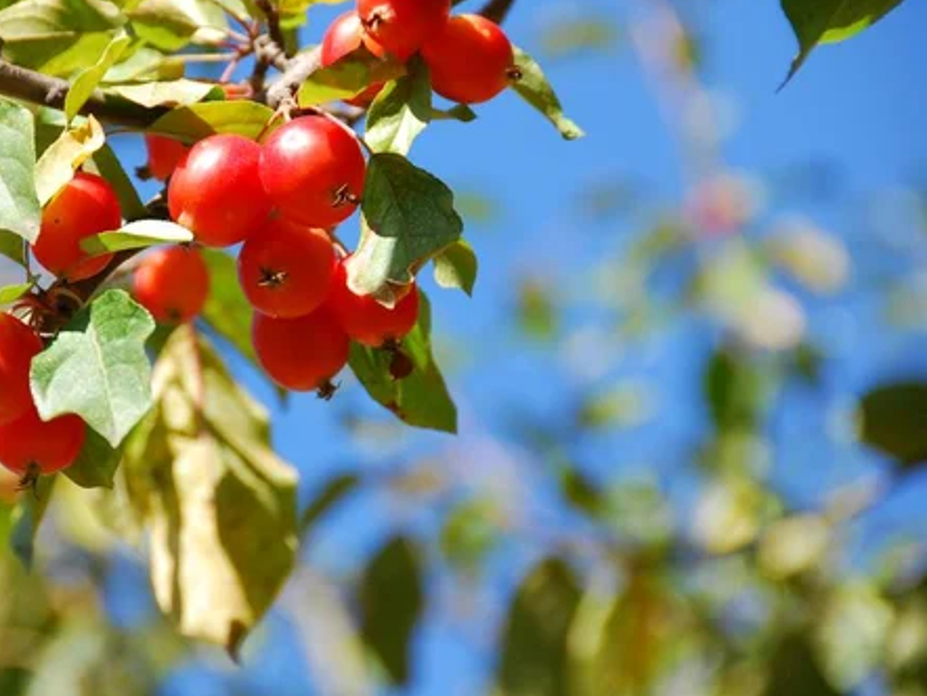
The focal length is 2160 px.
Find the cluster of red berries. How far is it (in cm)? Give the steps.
Location: (273, 244)
Edge pixels: (208, 139), (345, 363)
Apparent size = sqrt((345 - 208)**2 + (363 - 139)**2) = 263 px
Actual size ~ 5.0 cm
Depth = focal length * actual size / apparent size = 2160 * 5.0 / 263 = 41.1 cm
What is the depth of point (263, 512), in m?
0.55
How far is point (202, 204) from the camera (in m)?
0.40
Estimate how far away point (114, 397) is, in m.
0.37
